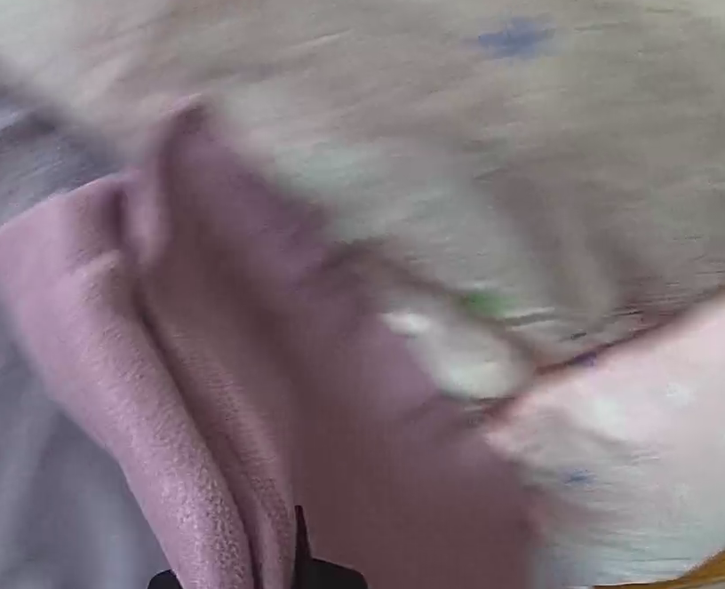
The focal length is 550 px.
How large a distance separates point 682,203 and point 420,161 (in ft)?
0.468

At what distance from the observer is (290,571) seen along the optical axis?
0.303 ft

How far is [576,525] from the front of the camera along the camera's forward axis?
45.8 centimetres

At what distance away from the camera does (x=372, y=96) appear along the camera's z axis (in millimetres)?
173

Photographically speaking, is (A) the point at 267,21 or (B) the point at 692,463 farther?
(B) the point at 692,463

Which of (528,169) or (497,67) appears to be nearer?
(497,67)

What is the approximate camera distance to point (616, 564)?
0.515 m

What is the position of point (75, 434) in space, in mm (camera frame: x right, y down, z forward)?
(-76, 36, 129)

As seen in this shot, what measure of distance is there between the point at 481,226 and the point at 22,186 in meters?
0.172

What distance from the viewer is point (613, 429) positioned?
36.5cm

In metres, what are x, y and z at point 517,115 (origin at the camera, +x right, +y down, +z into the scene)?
(0.057, -0.065, 0.187)

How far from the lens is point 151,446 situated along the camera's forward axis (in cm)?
9.4

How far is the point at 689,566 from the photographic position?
514 millimetres

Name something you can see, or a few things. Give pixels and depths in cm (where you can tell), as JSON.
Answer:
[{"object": "mauve garment", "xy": [198, 432]}, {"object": "floral pillow", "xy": [394, 32], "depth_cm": 15.8}]

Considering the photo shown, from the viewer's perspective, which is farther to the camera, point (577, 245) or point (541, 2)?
point (577, 245)

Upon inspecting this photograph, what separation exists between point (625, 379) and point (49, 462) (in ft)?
1.193

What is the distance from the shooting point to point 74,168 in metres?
0.159

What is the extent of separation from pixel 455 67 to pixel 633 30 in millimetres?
72
